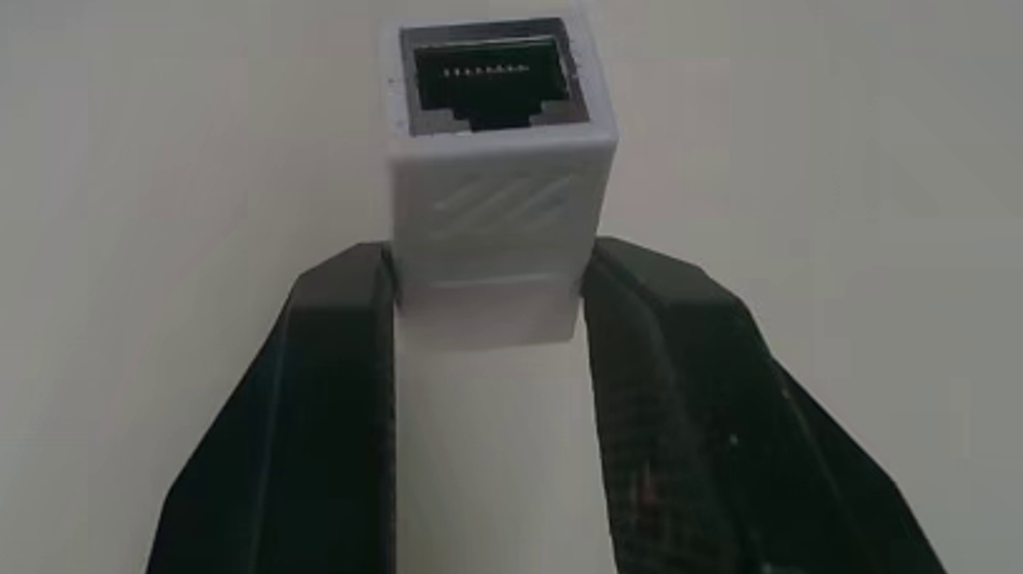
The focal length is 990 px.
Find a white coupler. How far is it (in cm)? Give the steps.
Position in the image: (492, 159)
Edge pixels: (392, 179), (608, 173)
Apparent size = sqrt((608 - 392)**2 + (179 - 173)**2) = 216 px
True size ~ 1.9 cm
Depth = focal length * true size / apparent size = 990 * 1.9 / 216 = 8.7 cm
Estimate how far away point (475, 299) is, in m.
0.100
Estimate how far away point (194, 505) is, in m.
0.065
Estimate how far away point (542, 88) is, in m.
0.088
